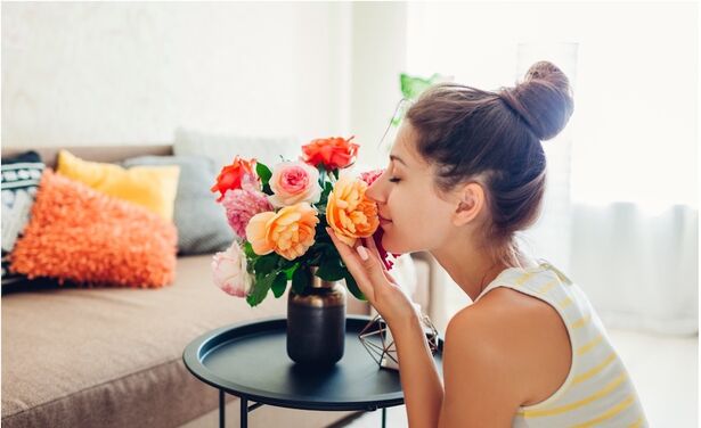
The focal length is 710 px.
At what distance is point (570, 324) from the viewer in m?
1.06

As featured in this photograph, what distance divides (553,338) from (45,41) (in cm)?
234

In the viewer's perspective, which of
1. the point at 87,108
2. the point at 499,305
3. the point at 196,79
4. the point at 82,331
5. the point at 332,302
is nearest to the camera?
the point at 499,305

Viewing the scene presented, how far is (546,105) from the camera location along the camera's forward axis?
113 centimetres

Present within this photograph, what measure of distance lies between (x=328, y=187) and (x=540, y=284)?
44 cm

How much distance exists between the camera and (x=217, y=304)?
2137 millimetres

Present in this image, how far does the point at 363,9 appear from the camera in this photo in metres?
4.32

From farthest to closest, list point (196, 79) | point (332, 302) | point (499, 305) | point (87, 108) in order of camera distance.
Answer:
point (196, 79) > point (87, 108) > point (332, 302) > point (499, 305)

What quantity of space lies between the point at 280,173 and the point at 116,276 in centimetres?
117

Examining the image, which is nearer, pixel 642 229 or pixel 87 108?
pixel 87 108

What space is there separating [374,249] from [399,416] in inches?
55.0

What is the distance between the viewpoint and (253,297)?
1314 mm

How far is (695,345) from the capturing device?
331 cm

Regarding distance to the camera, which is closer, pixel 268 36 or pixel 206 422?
pixel 206 422

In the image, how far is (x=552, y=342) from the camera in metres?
1.05

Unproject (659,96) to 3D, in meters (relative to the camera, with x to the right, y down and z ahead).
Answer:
(1.49, -0.57, 3.42)

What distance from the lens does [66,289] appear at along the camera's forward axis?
222cm

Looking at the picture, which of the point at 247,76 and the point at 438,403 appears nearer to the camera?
the point at 438,403

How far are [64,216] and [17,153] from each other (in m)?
0.34

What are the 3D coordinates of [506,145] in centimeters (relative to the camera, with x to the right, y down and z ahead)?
(25, -11, 112)

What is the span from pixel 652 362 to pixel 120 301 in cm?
225

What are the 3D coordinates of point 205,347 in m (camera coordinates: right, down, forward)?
(-0.31, 0.29, 1.53)

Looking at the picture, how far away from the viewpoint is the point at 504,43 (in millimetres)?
3807
